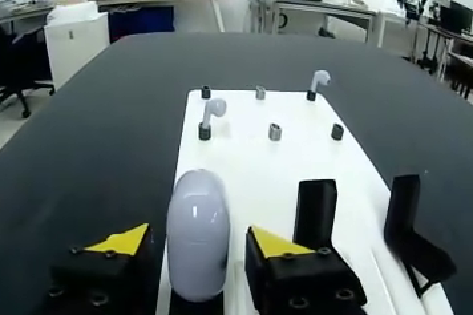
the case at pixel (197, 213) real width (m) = 0.02
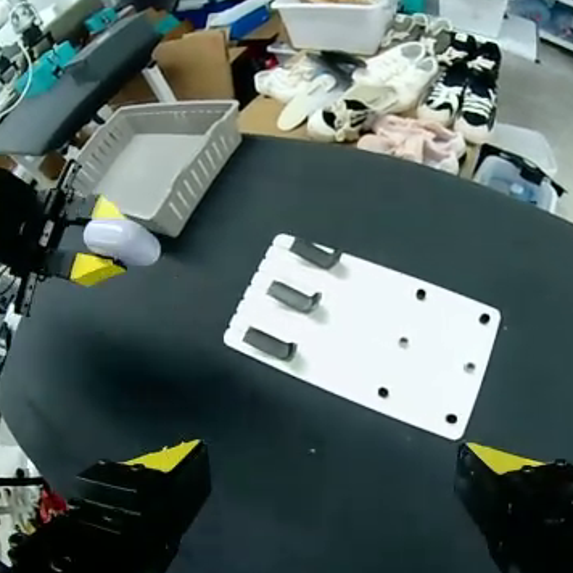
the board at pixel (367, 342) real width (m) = 0.16
